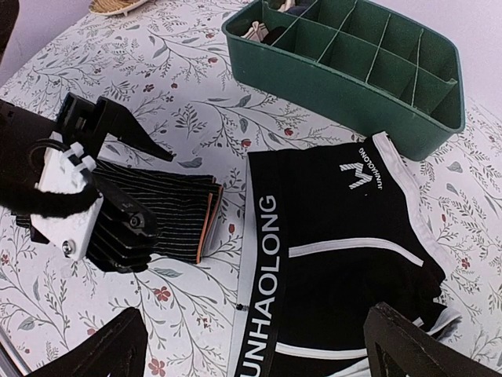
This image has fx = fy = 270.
Input: pointing at the green divided tray at (x=354, y=62): required horizontal and vertical move
Report lengths in metres.
Output: Right: 0.144 meters / up: 0.104 meters.
Input: What direction, left or right, puts the gripper in line with the fabric at (x=343, y=243)?
Output: Right.
Input: Please estimate how far the green divided tray at (x=354, y=62) lies ahead of the gripper tips along its pointing axis. Report lengths in metres.
Output: 0.309 meters.
